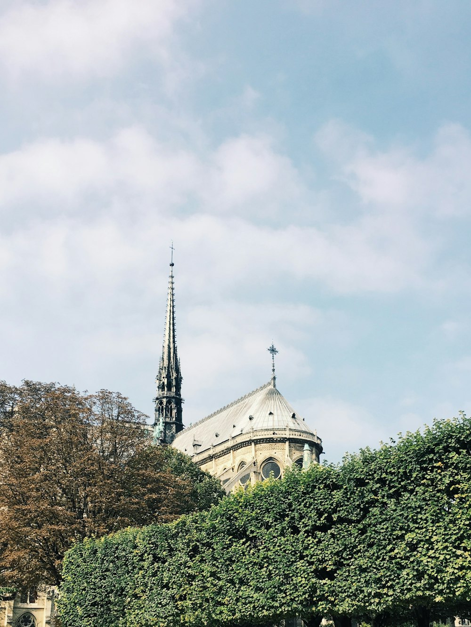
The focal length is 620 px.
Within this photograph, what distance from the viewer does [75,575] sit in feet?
96.4

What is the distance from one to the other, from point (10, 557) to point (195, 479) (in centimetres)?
2566

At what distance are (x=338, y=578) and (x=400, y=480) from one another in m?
3.86

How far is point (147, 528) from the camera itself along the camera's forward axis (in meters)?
27.8

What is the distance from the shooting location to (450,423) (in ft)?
65.1

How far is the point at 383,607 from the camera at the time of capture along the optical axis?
19500mm

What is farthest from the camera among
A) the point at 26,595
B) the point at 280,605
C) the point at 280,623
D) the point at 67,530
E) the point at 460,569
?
the point at 26,595

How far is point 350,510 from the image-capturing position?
2114 centimetres

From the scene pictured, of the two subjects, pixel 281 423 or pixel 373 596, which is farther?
pixel 281 423

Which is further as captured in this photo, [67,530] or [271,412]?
[271,412]

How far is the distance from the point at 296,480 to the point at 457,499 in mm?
6403

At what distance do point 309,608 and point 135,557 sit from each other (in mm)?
9185

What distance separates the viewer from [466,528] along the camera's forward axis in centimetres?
1823

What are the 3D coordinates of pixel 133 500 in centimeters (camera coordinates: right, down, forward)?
(-594, 1096, 3634)

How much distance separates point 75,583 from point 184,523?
6920 millimetres

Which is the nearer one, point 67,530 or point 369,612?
point 369,612

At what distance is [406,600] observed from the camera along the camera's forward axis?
19250mm

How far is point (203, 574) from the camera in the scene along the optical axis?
2439 cm

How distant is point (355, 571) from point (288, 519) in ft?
11.1

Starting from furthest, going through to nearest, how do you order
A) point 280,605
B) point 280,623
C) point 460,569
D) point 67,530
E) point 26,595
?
point 26,595 > point 67,530 > point 280,623 > point 280,605 > point 460,569

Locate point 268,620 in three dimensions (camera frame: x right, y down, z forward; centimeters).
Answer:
(121, 1133, 2294)

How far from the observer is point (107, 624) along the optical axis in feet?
90.1

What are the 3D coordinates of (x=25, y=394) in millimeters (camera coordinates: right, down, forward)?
(-15607, 6012, 46125)
